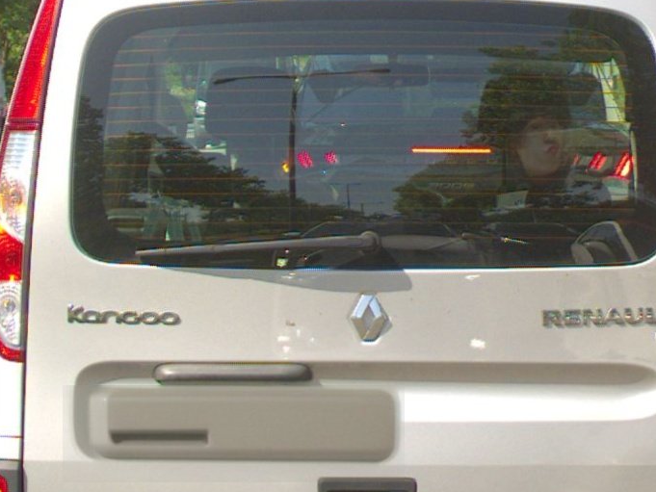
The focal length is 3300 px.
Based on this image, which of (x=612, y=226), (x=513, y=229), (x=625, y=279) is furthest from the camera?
(x=513, y=229)

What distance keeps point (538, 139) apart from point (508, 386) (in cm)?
176

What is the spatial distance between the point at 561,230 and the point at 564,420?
5.58 ft

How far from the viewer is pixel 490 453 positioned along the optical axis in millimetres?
6654

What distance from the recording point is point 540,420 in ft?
21.9

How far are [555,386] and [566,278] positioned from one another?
219 mm

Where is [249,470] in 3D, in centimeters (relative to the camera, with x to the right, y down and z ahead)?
(-16, 45, 674)

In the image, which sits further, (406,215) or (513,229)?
(513,229)

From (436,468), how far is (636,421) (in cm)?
41

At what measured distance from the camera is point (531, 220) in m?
8.30

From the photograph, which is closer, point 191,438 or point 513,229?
point 191,438

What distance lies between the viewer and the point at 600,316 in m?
6.68

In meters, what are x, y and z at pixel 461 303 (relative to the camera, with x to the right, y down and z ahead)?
(0.27, 0.12, 6.69)

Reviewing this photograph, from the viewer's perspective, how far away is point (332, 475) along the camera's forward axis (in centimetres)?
695

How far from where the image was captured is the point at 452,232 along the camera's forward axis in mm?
6849

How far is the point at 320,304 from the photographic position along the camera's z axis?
22.0 ft

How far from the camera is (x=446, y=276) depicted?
261 inches

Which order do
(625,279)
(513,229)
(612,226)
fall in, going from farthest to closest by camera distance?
1. (513,229)
2. (612,226)
3. (625,279)

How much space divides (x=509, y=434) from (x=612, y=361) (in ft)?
0.83

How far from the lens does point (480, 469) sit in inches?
274

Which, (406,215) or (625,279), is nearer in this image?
(625,279)

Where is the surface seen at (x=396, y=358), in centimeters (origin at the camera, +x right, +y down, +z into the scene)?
(14, 22, 663)

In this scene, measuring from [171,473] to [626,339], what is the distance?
40.9 inches
